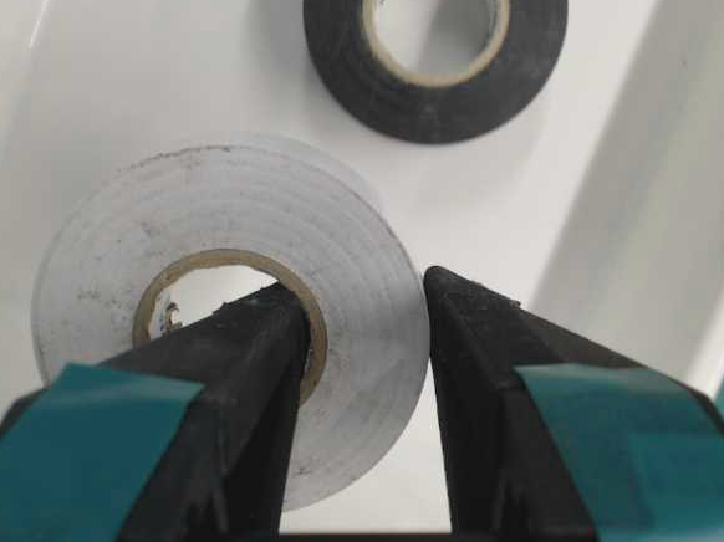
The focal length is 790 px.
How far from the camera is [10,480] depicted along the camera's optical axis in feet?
0.246

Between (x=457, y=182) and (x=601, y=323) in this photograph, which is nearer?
(x=601, y=323)

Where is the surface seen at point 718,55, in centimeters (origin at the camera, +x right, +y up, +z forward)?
(9.7, 5.9, 21.5)

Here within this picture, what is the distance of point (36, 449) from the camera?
7.8 centimetres

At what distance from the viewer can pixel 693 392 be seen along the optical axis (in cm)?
9.8

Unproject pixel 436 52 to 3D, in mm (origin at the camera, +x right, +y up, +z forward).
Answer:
(20, 60, 217)

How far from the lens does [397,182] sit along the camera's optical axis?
0.747 feet

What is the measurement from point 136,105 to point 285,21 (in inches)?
1.91

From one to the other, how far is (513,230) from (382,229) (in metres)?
0.112

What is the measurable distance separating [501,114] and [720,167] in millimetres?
57

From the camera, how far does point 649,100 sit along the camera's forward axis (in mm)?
224

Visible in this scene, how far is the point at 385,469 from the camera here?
0.765ft

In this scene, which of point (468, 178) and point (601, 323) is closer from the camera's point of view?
point (601, 323)

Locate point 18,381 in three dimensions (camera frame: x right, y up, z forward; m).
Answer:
(-0.044, -0.014, 0.100)

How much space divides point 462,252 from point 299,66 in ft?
0.232

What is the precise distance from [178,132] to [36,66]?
4.4 cm

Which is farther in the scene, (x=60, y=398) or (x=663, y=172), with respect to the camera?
(x=663, y=172)

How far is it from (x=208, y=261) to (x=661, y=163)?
14.8cm

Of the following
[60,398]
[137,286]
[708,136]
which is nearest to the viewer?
[60,398]

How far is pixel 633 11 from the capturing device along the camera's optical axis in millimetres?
221

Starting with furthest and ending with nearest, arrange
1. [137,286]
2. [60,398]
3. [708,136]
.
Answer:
1. [708,136]
2. [137,286]
3. [60,398]

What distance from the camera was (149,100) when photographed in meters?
0.224

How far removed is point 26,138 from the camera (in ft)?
0.738
